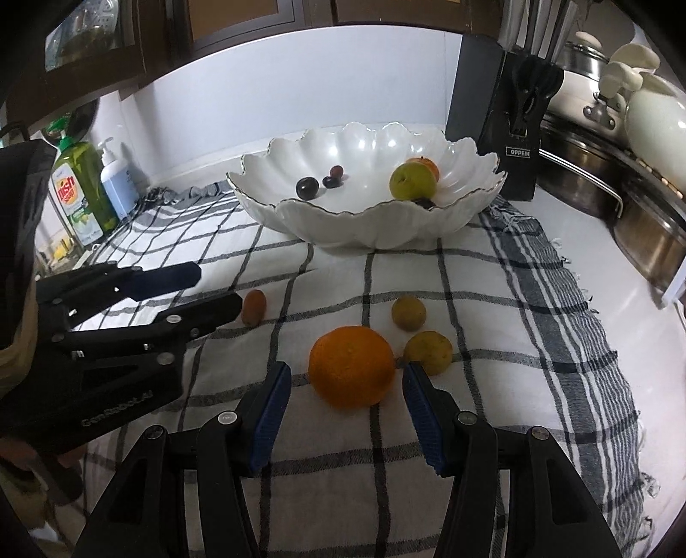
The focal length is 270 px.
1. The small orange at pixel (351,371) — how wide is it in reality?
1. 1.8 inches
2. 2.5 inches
1.
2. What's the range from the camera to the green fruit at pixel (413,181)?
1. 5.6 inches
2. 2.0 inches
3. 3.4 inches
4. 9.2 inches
4.
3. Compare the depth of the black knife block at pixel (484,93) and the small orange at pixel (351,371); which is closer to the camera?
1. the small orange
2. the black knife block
1.
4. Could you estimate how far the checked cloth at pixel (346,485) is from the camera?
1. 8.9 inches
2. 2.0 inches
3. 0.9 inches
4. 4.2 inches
4.
